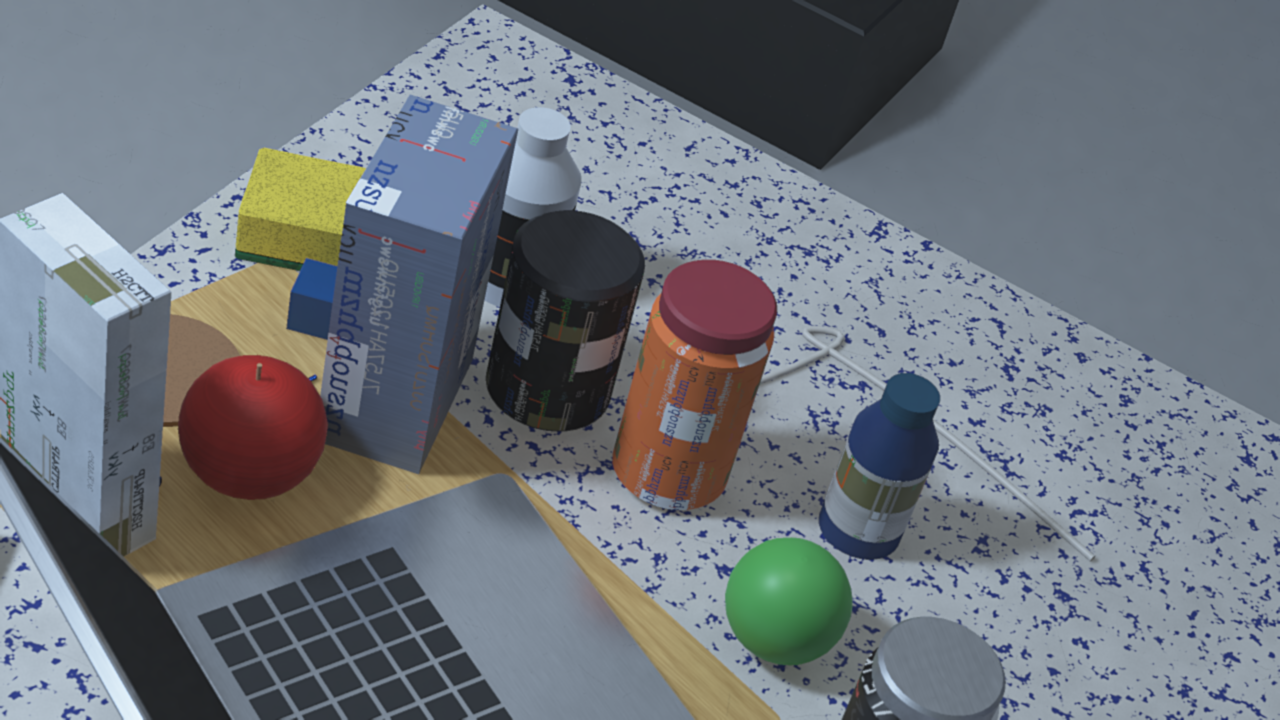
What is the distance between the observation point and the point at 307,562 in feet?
3.621

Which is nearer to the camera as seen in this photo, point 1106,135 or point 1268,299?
point 1268,299

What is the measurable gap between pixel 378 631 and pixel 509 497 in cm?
12.2

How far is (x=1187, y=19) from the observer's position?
2984 mm

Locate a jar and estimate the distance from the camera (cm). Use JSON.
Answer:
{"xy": [694, 384], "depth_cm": 112.5}

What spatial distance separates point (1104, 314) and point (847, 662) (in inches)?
55.51

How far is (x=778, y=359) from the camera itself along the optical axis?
1.307 meters

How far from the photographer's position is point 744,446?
1.247 m

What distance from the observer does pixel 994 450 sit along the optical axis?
1.286 metres

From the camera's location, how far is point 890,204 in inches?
100.05

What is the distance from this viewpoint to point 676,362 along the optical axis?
112.1cm

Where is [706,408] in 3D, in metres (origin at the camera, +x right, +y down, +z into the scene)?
(0.035, 0.026, 1.136)

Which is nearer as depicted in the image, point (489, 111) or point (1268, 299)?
point (489, 111)

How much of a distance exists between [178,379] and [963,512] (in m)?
0.454

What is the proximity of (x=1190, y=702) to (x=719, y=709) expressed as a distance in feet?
0.882

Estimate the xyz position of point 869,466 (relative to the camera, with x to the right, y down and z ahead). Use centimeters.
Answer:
(12.4, 5.8, 115.5)

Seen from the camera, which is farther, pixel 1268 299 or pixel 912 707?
pixel 1268 299

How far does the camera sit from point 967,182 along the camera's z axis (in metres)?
2.604
